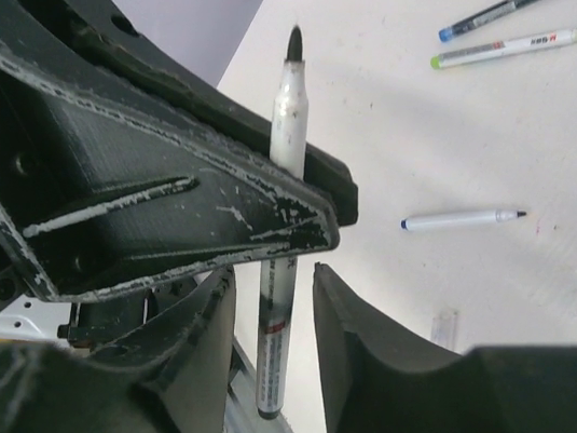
Question: Which lies at the greater depth: the point at (24, 122) or the point at (234, 349)? Return JSON.
Answer: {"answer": "point at (234, 349)"}

Question: Judging from the image, how far is the point at (381, 335) from the point at (234, 349)? Report lengths in m. Return JSON.
Answer: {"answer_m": 0.380}

Question: Hey, which is nearer the camera, the point at (201, 152) or the point at (220, 356)? Return JSON.
Answer: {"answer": "point at (201, 152)"}

Question: Which sits in front relative to the camera, the point at (225, 373) or the point at (367, 318)? Return JSON.
Answer: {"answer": "point at (367, 318)"}

